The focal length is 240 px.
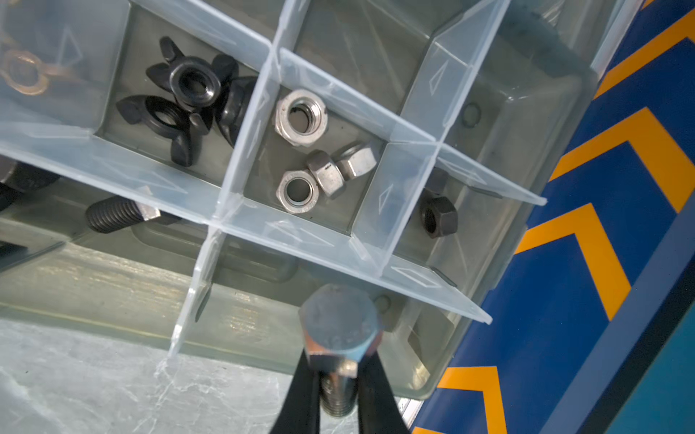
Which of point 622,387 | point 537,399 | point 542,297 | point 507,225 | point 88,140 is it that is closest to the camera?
point 88,140

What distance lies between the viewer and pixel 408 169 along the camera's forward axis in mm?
119

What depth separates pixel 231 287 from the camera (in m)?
0.160

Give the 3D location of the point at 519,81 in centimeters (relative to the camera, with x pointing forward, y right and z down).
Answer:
(14.5, 10.8, -7.2)

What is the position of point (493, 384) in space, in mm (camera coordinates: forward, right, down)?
(236, 149, 157)

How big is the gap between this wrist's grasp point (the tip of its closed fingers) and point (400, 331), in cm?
11.4

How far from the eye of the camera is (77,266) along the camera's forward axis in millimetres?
139

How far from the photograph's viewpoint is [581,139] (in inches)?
9.48

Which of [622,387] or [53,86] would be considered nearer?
[53,86]

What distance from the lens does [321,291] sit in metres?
0.088

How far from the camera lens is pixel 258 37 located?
8.1cm

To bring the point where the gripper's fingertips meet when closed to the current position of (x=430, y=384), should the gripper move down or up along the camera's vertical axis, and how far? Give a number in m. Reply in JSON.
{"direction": "down", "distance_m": 0.051}

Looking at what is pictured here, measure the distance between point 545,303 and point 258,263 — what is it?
25.2cm

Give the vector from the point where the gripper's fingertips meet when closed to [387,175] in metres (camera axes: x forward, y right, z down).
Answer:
(0.046, 0.028, -0.070)

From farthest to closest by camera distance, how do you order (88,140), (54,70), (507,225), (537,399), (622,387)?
(537,399) > (622,387) > (507,225) > (88,140) > (54,70)

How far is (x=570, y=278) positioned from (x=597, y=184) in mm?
83

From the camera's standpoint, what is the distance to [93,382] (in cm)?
15.8

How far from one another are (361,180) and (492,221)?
0.281ft

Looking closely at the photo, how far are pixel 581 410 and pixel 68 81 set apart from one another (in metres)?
0.353

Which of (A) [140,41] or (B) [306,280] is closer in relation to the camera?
(A) [140,41]

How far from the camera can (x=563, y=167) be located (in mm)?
248

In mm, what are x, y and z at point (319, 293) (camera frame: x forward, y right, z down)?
(87, -7, 28)

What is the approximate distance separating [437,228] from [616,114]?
0.221m

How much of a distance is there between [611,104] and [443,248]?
0.715 ft

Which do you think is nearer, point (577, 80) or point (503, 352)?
point (577, 80)

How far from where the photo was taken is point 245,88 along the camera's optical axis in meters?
0.122

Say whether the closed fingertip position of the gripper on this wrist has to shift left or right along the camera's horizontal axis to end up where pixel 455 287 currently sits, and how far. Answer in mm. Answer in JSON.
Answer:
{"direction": "right", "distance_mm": 76}
